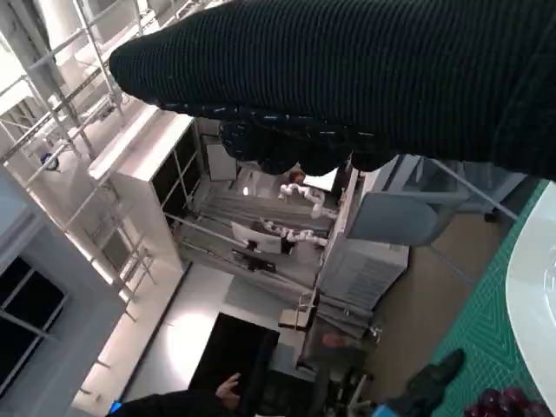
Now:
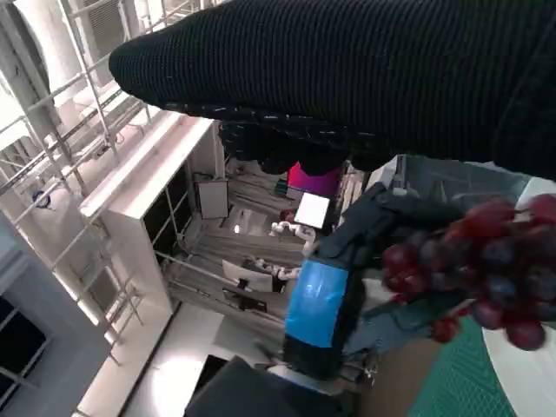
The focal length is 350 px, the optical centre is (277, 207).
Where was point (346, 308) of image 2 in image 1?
moved
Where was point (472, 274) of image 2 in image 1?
moved
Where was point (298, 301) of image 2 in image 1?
moved
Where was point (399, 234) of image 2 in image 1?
moved
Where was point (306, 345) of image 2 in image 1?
moved
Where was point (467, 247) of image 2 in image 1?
moved
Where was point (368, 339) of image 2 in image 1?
moved
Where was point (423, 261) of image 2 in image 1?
moved
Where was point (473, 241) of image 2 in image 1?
moved
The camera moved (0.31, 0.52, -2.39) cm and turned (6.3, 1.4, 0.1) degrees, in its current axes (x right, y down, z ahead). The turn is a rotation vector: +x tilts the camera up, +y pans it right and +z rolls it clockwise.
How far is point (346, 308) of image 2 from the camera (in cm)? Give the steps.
In image 1: it moved, so can't triangulate
Depth by eye ≈ 18.8 cm
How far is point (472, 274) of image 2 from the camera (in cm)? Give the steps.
In image 1: it moved, so can't triangulate
Depth by eye ≈ 15.3 cm
